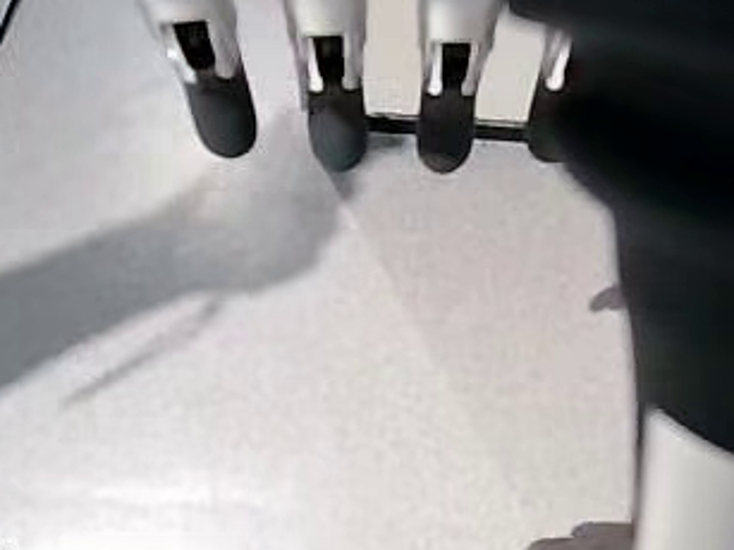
Determine whether the point at (546, 498) is positioned at a distance of less than 9 in from the camera.
a: Yes
b: No
b: No
what is distance of the point at (524, 328) to the camera
a: 24.8 in
b: 13.6 in
a: 24.8 in
I need to know if the point at (233, 280) is closer than 20 in to the camera.
a: No
b: Yes
a: No
Where along the depth axis is the point at (582, 345), counting from the camera?
a: 24.4 in
b: 17.2 in
a: 24.4 in
Could you work out the distance between the point at (213, 517) and the point at (233, 280)?
a: 8.2 in
b: 5.2 in
c: 13.1 in
a: 8.2 in
